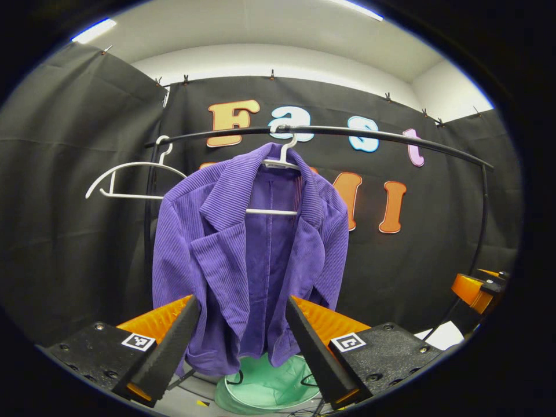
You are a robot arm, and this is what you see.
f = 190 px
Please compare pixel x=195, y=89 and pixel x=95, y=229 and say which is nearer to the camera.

Pixel x=95, y=229

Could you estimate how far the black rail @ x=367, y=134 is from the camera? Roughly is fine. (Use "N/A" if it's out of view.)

29 centimetres

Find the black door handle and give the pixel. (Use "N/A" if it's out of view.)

N/A

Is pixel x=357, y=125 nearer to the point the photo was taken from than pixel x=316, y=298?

No

